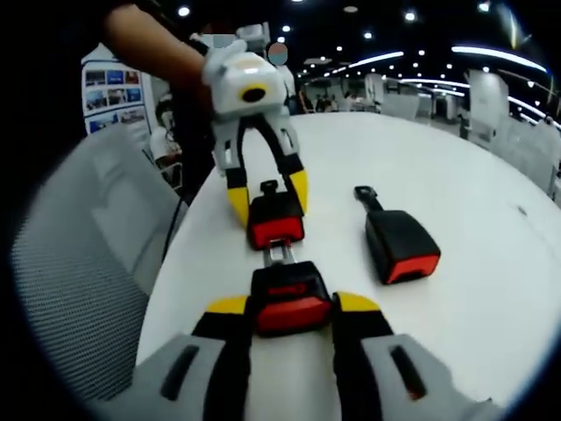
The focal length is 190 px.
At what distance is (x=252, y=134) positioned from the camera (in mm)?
759

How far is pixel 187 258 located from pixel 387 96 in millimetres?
1846

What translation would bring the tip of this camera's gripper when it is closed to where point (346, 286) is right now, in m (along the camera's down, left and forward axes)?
(-0.007, -0.042, 0.004)

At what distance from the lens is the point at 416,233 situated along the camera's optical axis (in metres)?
0.124

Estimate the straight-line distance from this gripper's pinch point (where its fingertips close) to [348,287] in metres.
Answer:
0.044

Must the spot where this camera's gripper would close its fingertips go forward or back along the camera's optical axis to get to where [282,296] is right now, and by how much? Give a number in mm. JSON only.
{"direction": "back", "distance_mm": 23}

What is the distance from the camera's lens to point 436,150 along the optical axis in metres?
0.405

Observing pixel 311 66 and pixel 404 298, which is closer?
pixel 404 298

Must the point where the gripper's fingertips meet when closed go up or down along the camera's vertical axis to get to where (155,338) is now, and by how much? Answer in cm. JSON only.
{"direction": "down", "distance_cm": 3.8}

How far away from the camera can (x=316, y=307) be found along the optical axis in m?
0.098

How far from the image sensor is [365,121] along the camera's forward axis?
0.839 metres

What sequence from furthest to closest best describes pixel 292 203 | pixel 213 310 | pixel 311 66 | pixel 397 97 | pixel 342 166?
1. pixel 311 66
2. pixel 397 97
3. pixel 342 166
4. pixel 292 203
5. pixel 213 310

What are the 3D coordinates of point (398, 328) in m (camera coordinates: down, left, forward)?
(0.077, -0.076, 0.091)

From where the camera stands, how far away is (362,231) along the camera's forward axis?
0.586ft

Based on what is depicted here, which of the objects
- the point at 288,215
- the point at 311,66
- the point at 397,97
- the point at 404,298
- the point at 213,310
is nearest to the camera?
the point at 213,310

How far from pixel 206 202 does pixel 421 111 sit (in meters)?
6.083

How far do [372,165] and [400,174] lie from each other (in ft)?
0.196

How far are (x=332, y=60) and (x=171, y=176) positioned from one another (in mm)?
6126

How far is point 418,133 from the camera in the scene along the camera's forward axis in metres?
0.598

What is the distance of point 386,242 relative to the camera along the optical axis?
0.416 ft

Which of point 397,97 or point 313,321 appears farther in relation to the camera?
point 397,97

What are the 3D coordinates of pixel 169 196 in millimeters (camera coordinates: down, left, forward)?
(-30, 186, 250)

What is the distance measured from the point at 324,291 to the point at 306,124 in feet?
2.846

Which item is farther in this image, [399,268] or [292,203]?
[292,203]

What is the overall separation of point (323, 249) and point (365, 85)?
6.453 m

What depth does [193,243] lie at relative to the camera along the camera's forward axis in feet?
0.632

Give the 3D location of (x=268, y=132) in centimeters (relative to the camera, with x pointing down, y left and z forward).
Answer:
(-9.2, 2.1, 19.3)
